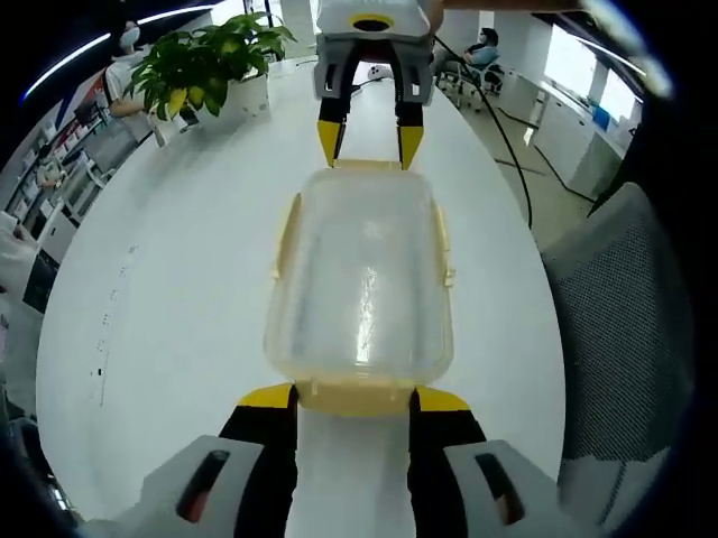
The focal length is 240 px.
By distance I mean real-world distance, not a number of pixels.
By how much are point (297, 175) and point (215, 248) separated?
5.96 inches

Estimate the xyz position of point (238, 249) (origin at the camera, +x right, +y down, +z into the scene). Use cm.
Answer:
(-13.8, -3.2, 25.0)

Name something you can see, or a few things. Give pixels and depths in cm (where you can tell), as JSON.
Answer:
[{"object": "white table", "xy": [180, 280], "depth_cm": 23.3}, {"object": "clear plastic food container", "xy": [361, 280]}, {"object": "potted plant", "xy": [213, 62]}]

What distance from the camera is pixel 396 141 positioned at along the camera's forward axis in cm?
35.0

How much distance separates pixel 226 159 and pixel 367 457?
0.490 meters

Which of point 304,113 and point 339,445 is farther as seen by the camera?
point 304,113

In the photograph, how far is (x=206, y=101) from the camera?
30.3cm

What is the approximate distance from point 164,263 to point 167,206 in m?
0.142

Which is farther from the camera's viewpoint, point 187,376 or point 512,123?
point 512,123

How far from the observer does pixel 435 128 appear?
1.250ft

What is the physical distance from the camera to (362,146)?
1.122ft

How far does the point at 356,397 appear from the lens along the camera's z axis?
0.108 metres

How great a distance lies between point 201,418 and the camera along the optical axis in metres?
0.160

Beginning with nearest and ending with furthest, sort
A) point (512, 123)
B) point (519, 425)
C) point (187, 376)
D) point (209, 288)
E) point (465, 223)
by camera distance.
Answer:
point (519, 425), point (187, 376), point (209, 288), point (465, 223), point (512, 123)

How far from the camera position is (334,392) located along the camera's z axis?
0.108m

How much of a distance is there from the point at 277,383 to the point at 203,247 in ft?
0.645

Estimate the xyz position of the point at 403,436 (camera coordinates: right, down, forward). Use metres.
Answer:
(0.037, 0.127, 0.157)

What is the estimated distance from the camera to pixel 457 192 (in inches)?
11.24
